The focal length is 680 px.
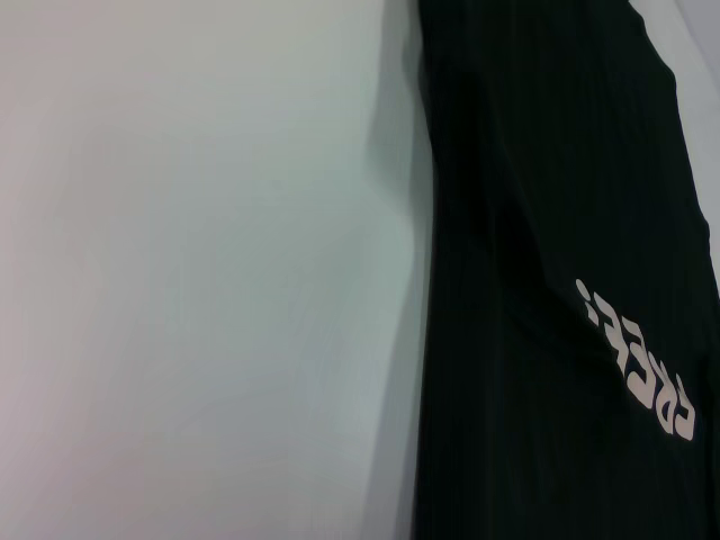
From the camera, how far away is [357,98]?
253 mm

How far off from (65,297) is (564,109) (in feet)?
1.23

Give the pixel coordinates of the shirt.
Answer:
[540, 225]

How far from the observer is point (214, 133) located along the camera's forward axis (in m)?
0.19

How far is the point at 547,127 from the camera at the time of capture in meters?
0.41

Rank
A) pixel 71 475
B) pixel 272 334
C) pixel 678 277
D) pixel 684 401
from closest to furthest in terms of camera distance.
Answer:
1. pixel 71 475
2. pixel 272 334
3. pixel 684 401
4. pixel 678 277

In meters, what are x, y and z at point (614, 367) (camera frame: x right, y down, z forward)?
(0.121, 0.043, 0.319)

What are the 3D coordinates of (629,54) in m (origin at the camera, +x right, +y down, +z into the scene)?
(0.254, -0.202, 0.636)

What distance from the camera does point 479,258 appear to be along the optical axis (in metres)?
0.28

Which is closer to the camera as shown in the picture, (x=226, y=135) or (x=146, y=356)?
(x=146, y=356)

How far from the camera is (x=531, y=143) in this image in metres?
0.38

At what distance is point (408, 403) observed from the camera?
22.4 centimetres

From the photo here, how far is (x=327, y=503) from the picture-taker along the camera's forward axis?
182 mm

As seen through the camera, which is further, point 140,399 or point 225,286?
point 225,286

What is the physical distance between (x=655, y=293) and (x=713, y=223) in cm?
35.0

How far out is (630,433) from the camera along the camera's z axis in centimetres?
36.4

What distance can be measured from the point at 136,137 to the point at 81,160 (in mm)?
18

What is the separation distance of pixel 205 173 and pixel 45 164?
1.73 inches
